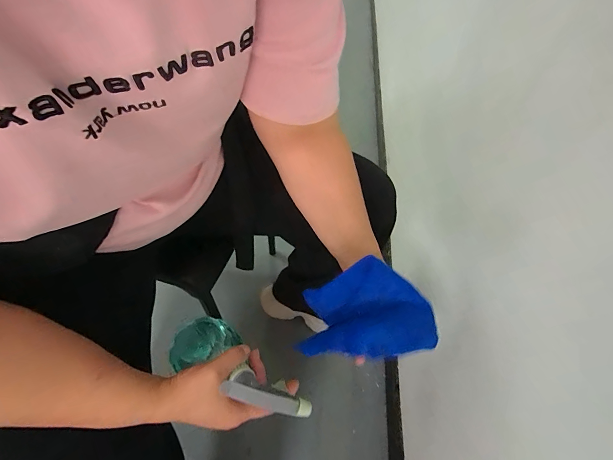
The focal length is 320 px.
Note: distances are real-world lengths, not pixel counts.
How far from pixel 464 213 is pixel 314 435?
58.9cm

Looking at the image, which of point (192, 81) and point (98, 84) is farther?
point (192, 81)

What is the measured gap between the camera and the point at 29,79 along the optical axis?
0.547ft

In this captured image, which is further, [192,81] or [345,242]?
[345,242]

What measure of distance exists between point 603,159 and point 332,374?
68.9 cm

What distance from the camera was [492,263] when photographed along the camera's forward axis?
1.592 feet

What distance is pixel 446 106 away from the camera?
0.646 meters

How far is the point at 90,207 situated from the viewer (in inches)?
10.48

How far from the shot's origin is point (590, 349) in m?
0.366

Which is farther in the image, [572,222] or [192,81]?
[572,222]

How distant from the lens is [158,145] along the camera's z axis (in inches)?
10.15

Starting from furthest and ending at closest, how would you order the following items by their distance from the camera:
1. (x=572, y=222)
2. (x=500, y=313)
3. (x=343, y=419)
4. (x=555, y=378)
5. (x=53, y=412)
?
(x=343, y=419)
(x=500, y=313)
(x=555, y=378)
(x=572, y=222)
(x=53, y=412)

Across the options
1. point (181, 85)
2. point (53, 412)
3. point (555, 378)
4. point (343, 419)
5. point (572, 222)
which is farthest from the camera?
point (343, 419)

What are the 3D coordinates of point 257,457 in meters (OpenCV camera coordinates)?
(-0.105, 0.488, 0.679)

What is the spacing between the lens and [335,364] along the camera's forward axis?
812 millimetres

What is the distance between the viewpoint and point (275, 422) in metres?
0.727

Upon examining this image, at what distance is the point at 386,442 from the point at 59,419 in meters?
0.683

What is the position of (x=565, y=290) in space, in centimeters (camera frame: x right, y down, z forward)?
(31.5, 7.3, 38.4)

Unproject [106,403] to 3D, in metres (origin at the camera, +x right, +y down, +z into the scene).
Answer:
(-0.173, 0.149, 0.273)

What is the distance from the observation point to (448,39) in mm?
626

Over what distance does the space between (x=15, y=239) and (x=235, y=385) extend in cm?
21.7

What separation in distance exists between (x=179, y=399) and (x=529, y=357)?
0.448 m

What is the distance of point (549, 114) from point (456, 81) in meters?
0.236
